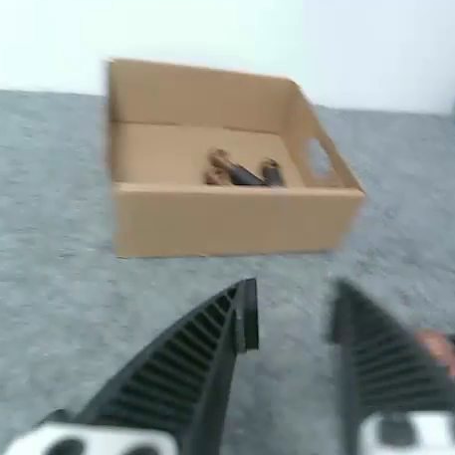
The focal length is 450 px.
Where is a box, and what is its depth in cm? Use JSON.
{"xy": [172, 113], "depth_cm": 46.3}
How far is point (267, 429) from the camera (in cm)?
27.0
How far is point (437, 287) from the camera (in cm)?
40.4
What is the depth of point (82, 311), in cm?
29.2
